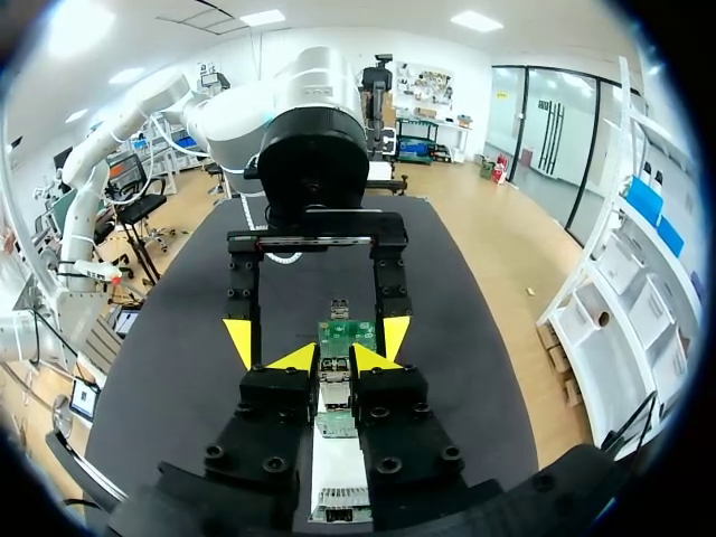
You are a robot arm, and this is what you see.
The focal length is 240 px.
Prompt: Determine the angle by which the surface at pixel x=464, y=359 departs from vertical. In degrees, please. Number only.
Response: 90

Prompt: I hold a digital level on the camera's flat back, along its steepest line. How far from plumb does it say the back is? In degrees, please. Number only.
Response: 41

